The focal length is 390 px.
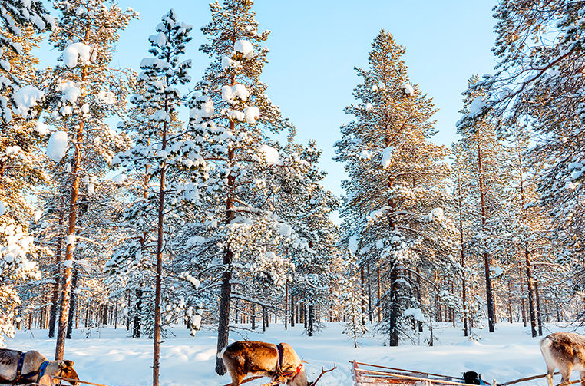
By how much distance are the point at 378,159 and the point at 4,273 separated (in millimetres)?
18260

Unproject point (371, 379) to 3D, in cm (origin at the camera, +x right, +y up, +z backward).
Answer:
(183, -445, -947)

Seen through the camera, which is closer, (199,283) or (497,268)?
(199,283)

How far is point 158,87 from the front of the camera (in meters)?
8.75

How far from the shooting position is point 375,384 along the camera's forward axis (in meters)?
9.48

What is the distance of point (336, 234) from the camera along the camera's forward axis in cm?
3519

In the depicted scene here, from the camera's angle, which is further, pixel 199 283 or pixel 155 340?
pixel 199 283

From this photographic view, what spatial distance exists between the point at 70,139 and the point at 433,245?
1829 cm

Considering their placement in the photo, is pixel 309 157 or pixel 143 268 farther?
pixel 309 157

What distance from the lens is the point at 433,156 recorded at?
2194 cm

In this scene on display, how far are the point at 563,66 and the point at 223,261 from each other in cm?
1228

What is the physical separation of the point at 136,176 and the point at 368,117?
43.0ft

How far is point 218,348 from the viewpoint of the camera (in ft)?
47.6

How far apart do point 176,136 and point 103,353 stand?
13729mm

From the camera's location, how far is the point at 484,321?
162ft

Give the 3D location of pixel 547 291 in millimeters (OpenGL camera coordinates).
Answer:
(21564, -8485, -35717)

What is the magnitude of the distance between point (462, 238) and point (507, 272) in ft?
30.3

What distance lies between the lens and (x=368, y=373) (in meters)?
9.51

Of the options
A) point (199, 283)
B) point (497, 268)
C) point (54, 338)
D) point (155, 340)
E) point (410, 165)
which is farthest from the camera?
point (497, 268)

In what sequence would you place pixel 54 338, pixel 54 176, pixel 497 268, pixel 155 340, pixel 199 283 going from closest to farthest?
1. pixel 155 340
2. pixel 199 283
3. pixel 54 176
4. pixel 54 338
5. pixel 497 268

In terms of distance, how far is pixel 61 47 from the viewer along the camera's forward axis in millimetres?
14339

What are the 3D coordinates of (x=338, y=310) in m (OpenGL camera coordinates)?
(4.67, -12.26, -41.13)

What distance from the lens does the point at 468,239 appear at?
33.3 meters
